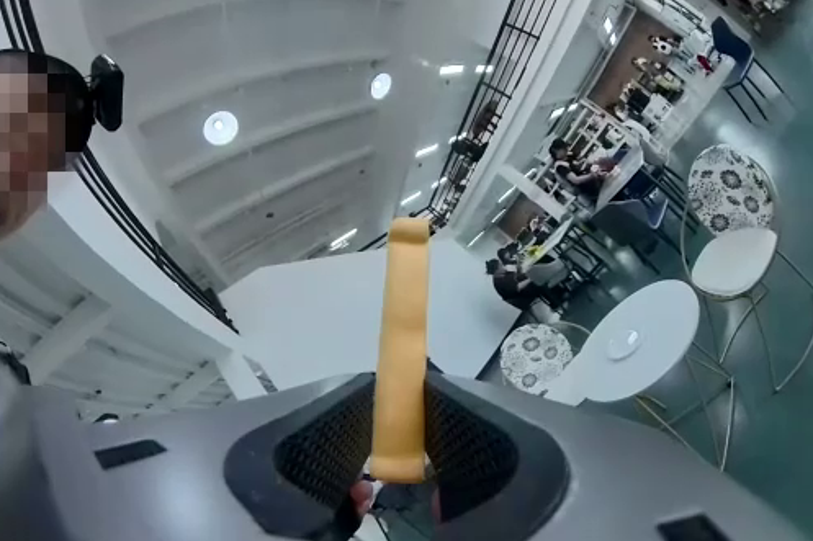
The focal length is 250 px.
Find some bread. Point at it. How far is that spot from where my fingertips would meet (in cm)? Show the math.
Where the fingertips would meet: pixel (381, 368), depth ~ 10.7 cm
Bread: pixel (401, 337), depth ~ 10.6 cm
Ahead = object depth - fingertip depth = 10.6 - 10.7 = -0.1 cm
Right of the fingertips ~ 0.9 cm
Down from the fingertips ~ -1.5 cm
Straight-line distance = sqrt(ahead**2 + right**2 + down**2) = sqrt((-0.1)**2 + 0.9**2 + (-1.5)**2) = 1.8 cm
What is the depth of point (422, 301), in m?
0.111
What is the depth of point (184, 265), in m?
3.944
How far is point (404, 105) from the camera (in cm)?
526.5
